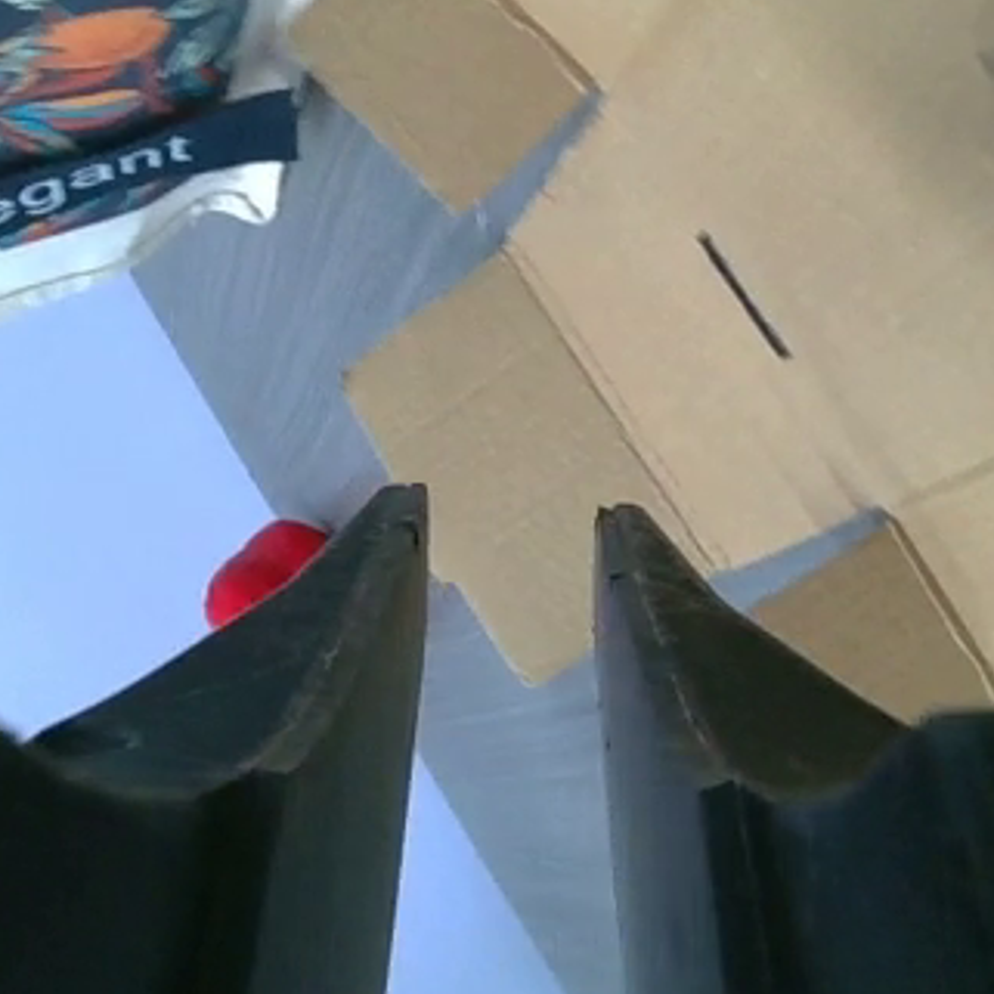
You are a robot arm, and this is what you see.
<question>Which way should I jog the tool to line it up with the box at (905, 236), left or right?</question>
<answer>right</answer>
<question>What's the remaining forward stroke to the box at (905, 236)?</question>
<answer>66 millimetres</answer>
